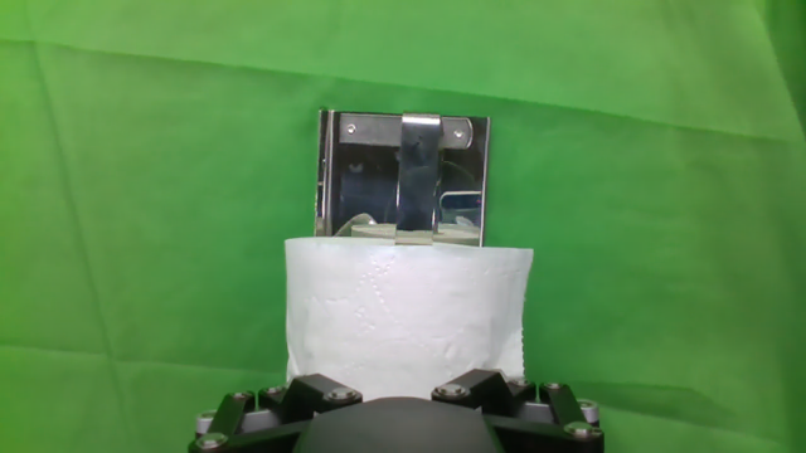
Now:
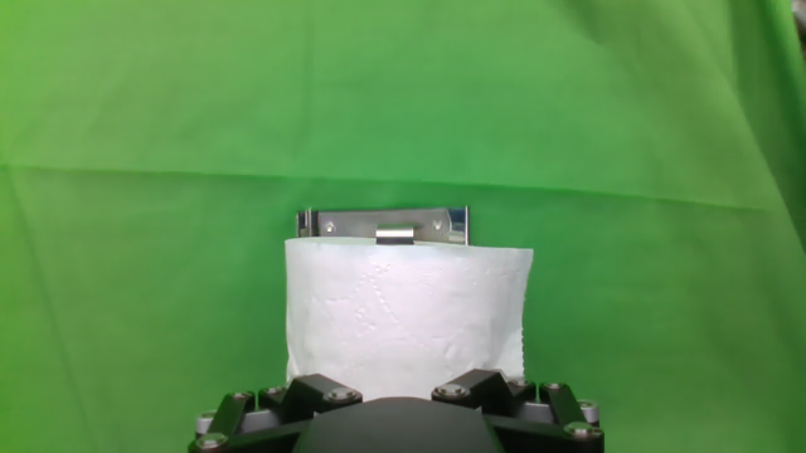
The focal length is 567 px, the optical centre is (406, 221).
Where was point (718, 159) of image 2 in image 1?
[741, 88]
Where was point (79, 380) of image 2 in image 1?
[94, 261]
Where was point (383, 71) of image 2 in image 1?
out of view
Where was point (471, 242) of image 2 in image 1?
[489, 154]
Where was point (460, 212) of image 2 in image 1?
[482, 122]
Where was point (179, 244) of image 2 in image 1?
[200, 134]
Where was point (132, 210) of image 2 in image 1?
[155, 97]
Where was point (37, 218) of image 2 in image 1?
[60, 97]
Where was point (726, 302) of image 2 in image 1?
[735, 231]
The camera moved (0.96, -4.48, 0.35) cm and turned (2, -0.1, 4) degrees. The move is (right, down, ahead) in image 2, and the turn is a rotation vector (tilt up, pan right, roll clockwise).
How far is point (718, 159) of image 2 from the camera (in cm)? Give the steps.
In image 1: (741, 88)
Lens distortion: small
Corrected for the turn = (741, 88) rotated by (-2, 0.1, -4) degrees = (730, 86)
Disparity in y = 86 - 159 = -73 px
Pixels from centre = 86 - 221 = -135 px
Depth = (focal length * move down - pixels from centre * move ahead) / disparity = (567 * (-4.48) - (-135) * 0.35) / (-73) = (-2540.16 - (-47.25)) / (-73) = -2492.91 / (-73) = 34.1 cm
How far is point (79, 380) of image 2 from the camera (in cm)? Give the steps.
In image 1: (94, 261)
Lens distortion: small
Corrected for the turn = (94, 261) rotated by (-2, 0.1, -4) degrees = (98, 303)
Disparity in y = 303 - 380 = -77 px
Pixels from centre = 303 - 221 = 82 px
Depth = (focal length * move down - pixels from centre * move ahead) / disparity = (567 * (-4.48) - 82 * 0.35) / (-77) = (-2540.16 - 28.7) / (-77) = -2568.86 / (-77) = 33.4 cm
